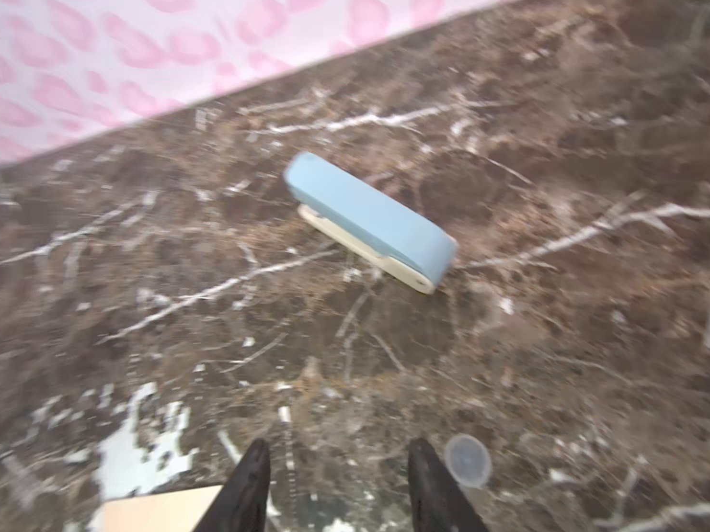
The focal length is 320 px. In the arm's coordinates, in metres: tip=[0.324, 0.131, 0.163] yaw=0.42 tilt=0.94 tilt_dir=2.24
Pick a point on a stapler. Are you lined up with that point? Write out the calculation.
Stapler: at (369, 221)
Spot straight below the gripper: (401, 416)
Gap right in the picture ≈ -0.007 m
Gap up in the picture ≈ 0.125 m
Picture right, in the arm's axes = (cos(yaw), sin(yaw)) = (cos(0.42), sin(0.42)) = (0.913, 0.408)
Picture up, in the arm's axes = (-sin(yaw), cos(yaw)) = (-0.408, 0.913)
Move = gap right × picture right + gap up × picture up = -0.007 × (0.913, 0.408) + 0.125 × (-0.408, 0.913) = (-0.057, 0.111) m
New position = tip + move = (0.324, 0.131) + (-0.057, 0.111) = (0.267, 0.242) m
Distance to move = √((-0.057)² + 0.111²) = 0.125 m
Lined up (within 0.02 m)? 0.125 ≥ 0.02, so no
